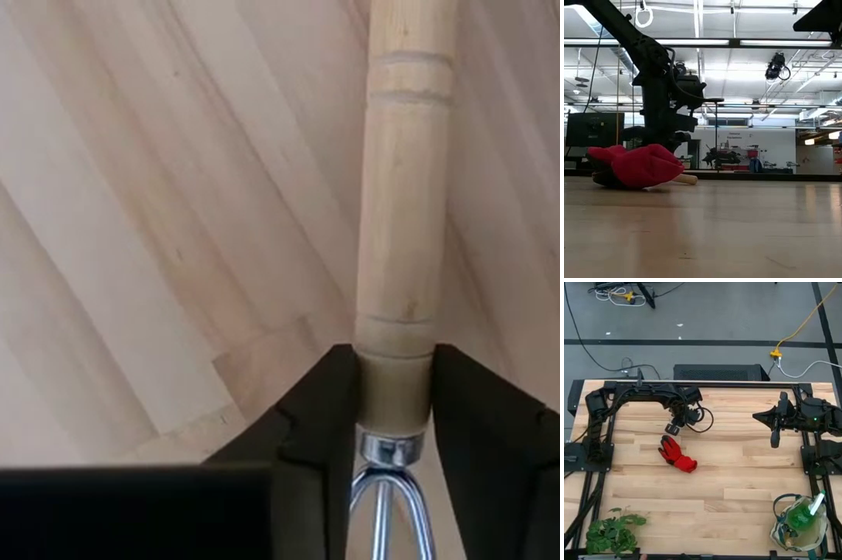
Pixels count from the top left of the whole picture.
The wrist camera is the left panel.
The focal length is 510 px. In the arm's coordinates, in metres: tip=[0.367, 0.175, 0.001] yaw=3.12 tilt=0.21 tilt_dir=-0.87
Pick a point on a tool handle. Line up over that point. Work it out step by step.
Tool handle: at (403, 202)
Where the gripper would land: (396, 372)
Error right in the picture ≈ 0.002 m
Error up in the picture ≈ 0.037 m
Picture right, in the arm's axes = (cos(yaw), sin(yaw)) = (cos(3.12), sin(3.12)) = (-1.000, 0.022)
Picture up, in the arm's axes = (-sin(yaw), cos(yaw)) = (-0.022, -1.000)
Move = error right * picture right + error up * picture up = 0.002 * (-1.000, 0.022) + 0.037 * (-0.022, -1.000) = (-0.003, -0.037) m
New position = tip + move = (0.367, 0.175) + (-0.003, -0.037) = (0.364, 0.138) m
Distance to move = sqrt((-0.003)^2 + (-0.037)^2) = 0.037 m
Lined up already (within 0.02 m)? 0.037 >= 0.02, so no
